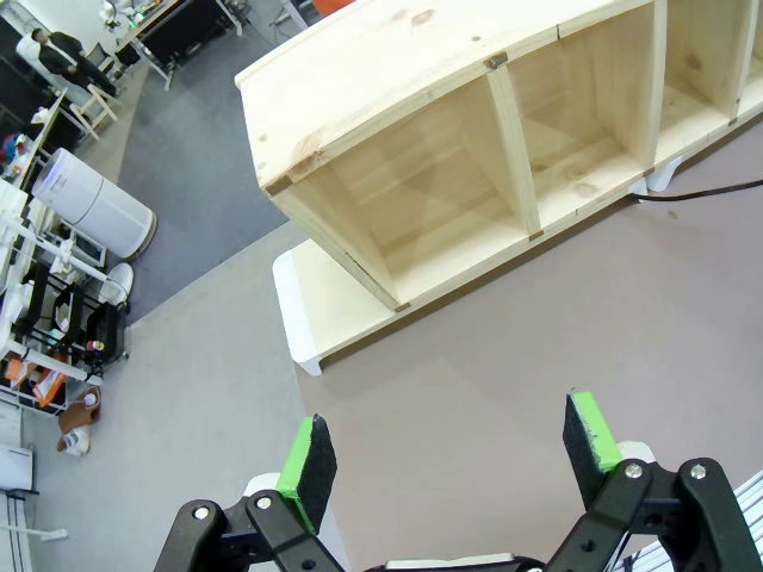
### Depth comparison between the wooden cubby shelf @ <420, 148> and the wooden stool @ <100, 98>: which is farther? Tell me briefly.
The wooden stool sits farther back.

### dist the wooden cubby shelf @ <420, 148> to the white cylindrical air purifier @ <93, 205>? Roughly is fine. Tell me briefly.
It's about 224 cm.

